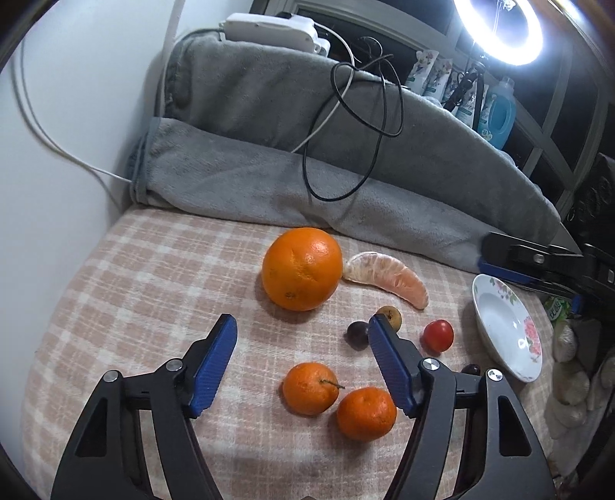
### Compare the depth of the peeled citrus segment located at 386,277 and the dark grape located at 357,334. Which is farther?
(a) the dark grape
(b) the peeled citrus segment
(b) the peeled citrus segment

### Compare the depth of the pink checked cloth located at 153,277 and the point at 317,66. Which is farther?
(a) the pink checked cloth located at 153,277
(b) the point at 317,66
(b) the point at 317,66

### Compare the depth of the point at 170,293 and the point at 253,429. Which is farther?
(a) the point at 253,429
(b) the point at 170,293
(b) the point at 170,293

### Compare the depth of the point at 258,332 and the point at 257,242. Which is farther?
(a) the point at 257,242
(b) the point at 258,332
(a) the point at 257,242

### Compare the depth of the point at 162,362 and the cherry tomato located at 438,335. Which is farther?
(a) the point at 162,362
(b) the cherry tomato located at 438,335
(b) the cherry tomato located at 438,335

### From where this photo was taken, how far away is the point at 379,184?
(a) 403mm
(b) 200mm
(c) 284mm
(c) 284mm

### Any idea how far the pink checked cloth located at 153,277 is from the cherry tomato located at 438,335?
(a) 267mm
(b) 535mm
(a) 267mm

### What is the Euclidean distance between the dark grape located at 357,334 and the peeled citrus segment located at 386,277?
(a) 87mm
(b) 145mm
(a) 87mm

